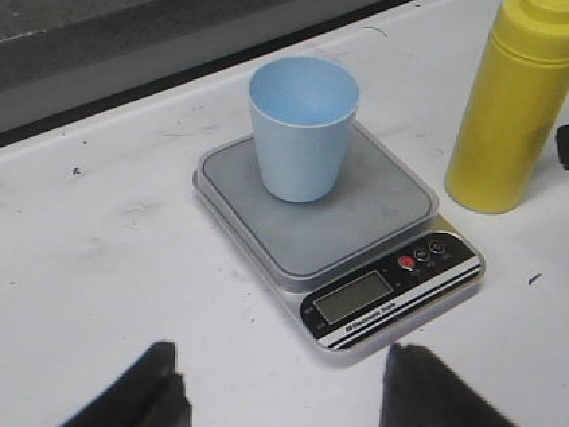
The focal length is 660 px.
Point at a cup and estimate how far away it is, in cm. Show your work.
Position in the image: (301, 96)
Endpoints: (304, 57), (304, 201)
Size in pixels = 201 − 57 = 144 px
True size ≈ 10.0 cm
Distance = focal length × true size / size in pixels = 660 × 10.0 / 144 = 45.8 cm
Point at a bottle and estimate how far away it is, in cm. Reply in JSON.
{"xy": [544, 24], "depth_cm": 41.4}
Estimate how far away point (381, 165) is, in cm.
51.2
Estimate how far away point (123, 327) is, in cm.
45.0
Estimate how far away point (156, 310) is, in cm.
46.0
